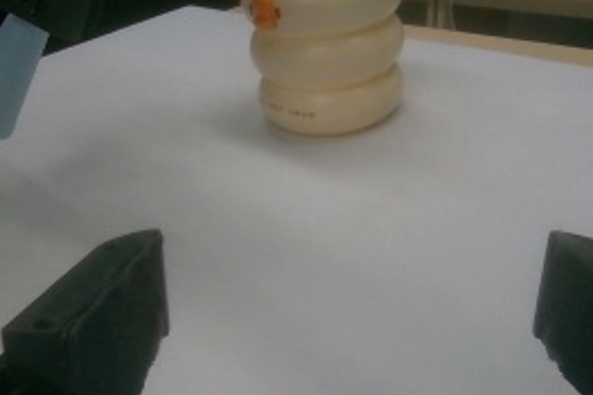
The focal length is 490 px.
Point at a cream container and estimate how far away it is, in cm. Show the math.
Pixel: (328, 48)
Opposite edges: (251, 44), (402, 44)
Size in the image = 402 - 251 = 151 px
True size ≈ 9.7 cm
Depth = focal length × true size / size in the image = 490 × 9.7 / 151 = 31.5 cm
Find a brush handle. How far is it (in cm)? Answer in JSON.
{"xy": [1, 82], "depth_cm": 24.9}
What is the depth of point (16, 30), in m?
0.241
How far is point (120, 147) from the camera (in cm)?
35.3
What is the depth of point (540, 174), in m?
0.276
